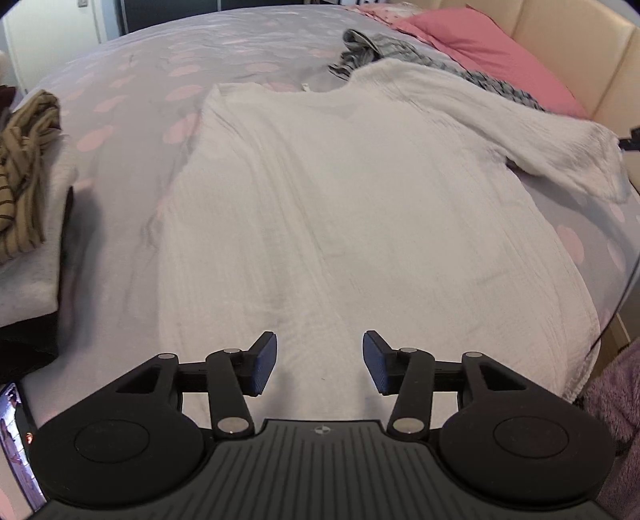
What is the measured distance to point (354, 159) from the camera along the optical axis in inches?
14.16

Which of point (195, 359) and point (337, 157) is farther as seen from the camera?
point (337, 157)

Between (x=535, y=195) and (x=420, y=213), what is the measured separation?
253 mm

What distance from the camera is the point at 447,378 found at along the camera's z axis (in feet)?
0.29

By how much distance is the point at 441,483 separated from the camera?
0.04 metres

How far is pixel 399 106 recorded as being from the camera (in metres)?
0.43

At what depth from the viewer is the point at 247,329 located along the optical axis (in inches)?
9.24

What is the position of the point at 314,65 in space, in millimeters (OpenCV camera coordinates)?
(-13, -441, 543)

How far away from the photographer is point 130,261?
0.25 meters

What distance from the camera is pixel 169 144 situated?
35.0 centimetres

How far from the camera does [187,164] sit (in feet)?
1.08

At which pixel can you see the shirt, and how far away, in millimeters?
(340, 208), 311 millimeters

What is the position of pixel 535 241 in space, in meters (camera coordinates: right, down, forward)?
(0.279, -0.034, 0.314)

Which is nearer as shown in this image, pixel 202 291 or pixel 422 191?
pixel 202 291

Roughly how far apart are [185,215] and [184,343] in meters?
0.14

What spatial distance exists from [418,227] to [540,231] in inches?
7.86

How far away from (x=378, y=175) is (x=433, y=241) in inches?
4.36

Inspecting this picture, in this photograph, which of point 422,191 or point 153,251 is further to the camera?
point 422,191
